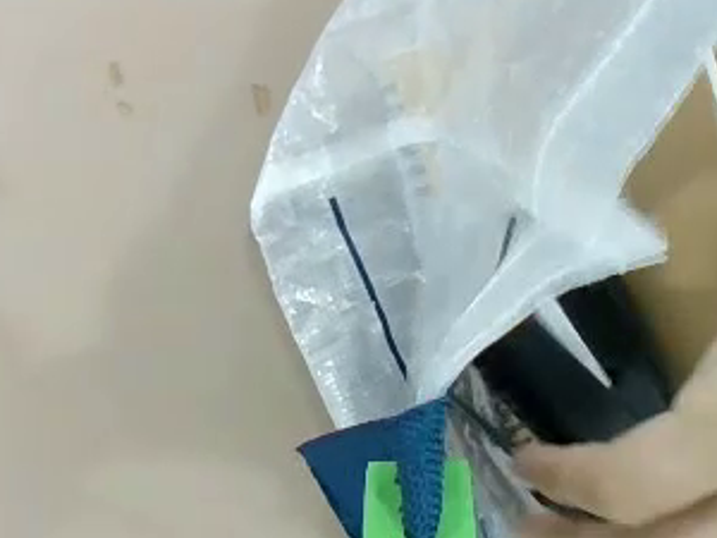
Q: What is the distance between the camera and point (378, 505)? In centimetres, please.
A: 14.0
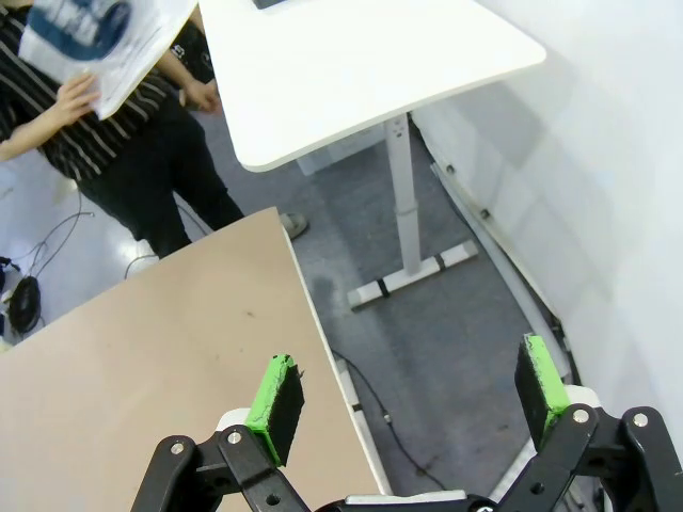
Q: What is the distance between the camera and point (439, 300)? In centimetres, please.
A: 121.6
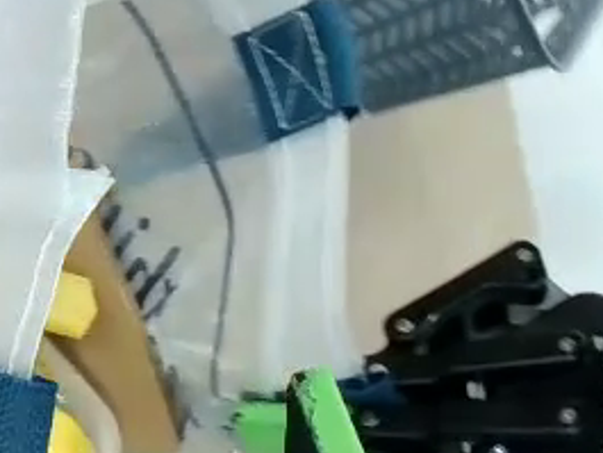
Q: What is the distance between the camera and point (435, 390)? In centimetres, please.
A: 22.2
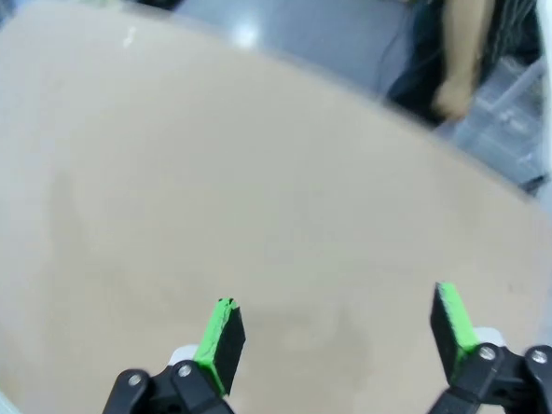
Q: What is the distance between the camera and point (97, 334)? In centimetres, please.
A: 33.3
